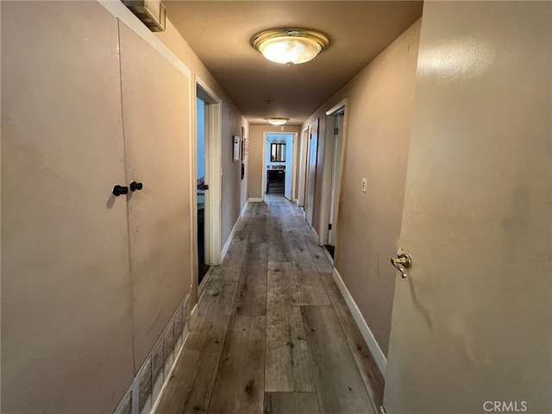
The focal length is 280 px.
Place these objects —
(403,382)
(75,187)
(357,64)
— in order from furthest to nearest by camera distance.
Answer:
(357,64)
(403,382)
(75,187)

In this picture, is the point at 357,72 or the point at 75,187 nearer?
the point at 75,187

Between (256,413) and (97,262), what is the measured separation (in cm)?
114

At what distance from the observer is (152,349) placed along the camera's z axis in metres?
1.44

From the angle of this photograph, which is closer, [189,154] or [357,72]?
[189,154]

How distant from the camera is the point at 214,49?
195 cm

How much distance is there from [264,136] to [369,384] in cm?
646

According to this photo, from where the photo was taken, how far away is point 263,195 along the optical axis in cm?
781

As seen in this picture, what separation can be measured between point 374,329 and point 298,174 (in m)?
5.73

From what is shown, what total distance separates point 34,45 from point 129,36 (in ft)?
1.62

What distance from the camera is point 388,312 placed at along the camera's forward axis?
174cm

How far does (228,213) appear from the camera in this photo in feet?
13.1

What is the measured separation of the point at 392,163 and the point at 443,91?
89 cm

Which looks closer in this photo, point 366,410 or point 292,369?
point 366,410

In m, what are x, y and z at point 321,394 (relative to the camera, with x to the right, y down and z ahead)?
(0.25, 1.06, 1.60)

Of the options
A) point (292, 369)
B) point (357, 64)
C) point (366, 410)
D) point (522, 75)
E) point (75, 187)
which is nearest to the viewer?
point (522, 75)

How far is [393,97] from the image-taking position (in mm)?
1779

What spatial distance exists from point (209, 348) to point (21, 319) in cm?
147

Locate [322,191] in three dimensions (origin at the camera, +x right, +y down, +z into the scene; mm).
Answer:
(662, -229, 4070)

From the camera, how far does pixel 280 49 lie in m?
1.72

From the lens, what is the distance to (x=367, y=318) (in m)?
2.07

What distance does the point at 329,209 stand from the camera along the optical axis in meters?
4.06

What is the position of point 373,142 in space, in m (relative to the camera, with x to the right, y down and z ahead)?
(0.72, -0.48, 2.11)
